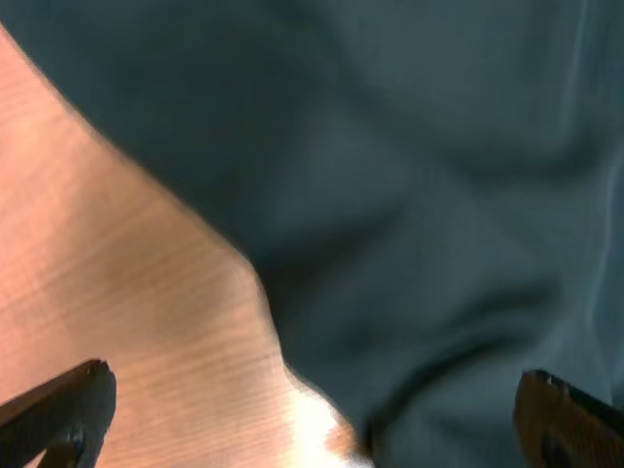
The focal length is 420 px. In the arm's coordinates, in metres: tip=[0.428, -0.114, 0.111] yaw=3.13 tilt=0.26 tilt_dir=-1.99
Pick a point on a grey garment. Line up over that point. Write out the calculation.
Grey garment: pixel (450, 156)
Where the gripper would land: (290, 253)
Offset right in the image: about 0.077 m
Offset up in the image: about 0.048 m
Image right, in the arm's axes = (cos(yaw), sin(yaw)) = (cos(3.13), sin(3.13)) = (-1.000, 0.012)
Image up, in the arm's axes = (-sin(yaw), cos(yaw)) = (-0.012, -1.000)
Move = offset right * image right + offset up * image up = 0.077 * (-1.000, 0.012) + 0.048 * (-0.012, -1.000) = (-0.078, -0.047) m
Goal = tip + move = (0.428, -0.114) + (-0.078, -0.047) = (0.350, -0.161) m
Length of the move = sqrt((-0.078)^2 + (-0.047)^2) = 0.091 m
Already lined up (within 0.02 m)? 0.091 >= 0.02, so no
